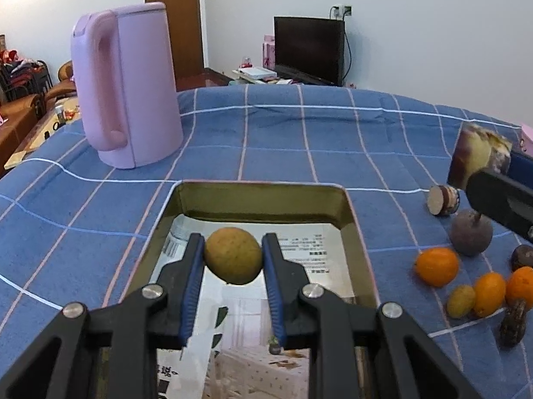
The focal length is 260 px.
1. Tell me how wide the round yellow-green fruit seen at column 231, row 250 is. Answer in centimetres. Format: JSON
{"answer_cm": 2.6}
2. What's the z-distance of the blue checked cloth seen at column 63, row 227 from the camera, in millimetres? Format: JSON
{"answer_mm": 238}
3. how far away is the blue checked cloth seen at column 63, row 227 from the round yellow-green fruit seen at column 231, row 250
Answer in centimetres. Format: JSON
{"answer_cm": 22.7}
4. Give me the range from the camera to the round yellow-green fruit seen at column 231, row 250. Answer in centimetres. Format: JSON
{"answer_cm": 10.3}
